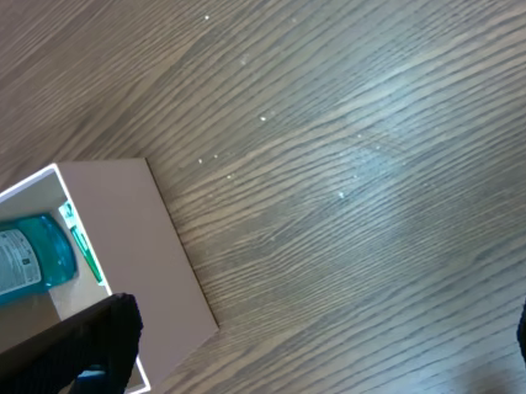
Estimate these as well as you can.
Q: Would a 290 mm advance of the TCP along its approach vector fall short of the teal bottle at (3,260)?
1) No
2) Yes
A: 1
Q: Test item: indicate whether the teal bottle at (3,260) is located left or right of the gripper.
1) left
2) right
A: 1
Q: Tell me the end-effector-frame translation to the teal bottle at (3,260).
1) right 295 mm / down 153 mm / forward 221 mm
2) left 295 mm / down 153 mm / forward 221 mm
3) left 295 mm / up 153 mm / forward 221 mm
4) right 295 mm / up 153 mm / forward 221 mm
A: 2
